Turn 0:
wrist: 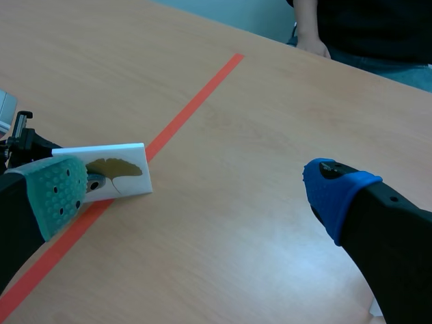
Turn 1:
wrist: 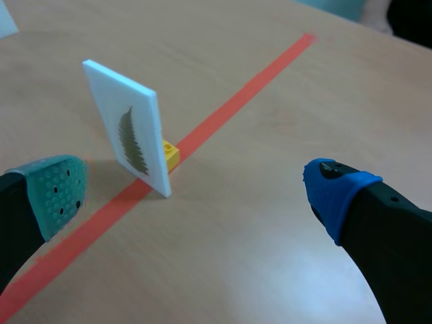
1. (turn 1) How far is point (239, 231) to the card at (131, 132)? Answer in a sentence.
Between point (239, 231) and the card at (131, 132), the distance is 118 millimeters.
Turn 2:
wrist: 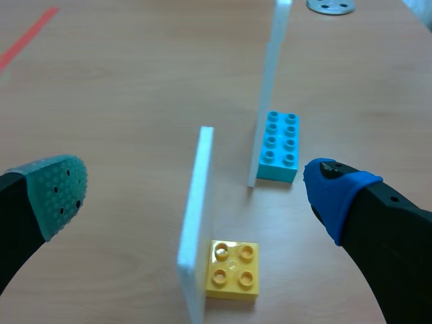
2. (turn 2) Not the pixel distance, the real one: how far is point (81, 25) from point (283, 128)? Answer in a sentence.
Between point (81, 25) and point (283, 128), the distance is 380 millimeters.
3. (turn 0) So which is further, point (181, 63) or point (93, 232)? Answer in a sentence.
Of point (181, 63) and point (93, 232), the one farther from the camera is point (181, 63).
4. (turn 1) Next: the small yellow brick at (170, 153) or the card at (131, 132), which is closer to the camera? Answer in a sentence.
Of the two, the small yellow brick at (170, 153) and the card at (131, 132), the one nearest the camera is the card.
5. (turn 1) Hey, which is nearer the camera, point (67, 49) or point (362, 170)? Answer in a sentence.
Of point (67, 49) and point (362, 170), the camera is closer to point (362, 170).
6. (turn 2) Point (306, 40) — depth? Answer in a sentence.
From the lens, point (306, 40) is about 378 millimeters away.
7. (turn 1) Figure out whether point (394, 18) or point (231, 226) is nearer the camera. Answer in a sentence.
In the comparison between point (231, 226) and point (394, 18), the closer to the camera is point (231, 226).
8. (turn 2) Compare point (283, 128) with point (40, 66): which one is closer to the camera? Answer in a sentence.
Measured from the camera, the closer of point (283, 128) and point (40, 66) is point (283, 128).
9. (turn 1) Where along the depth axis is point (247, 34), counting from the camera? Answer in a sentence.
The range from the camera to point (247, 34) is 409 millimeters.
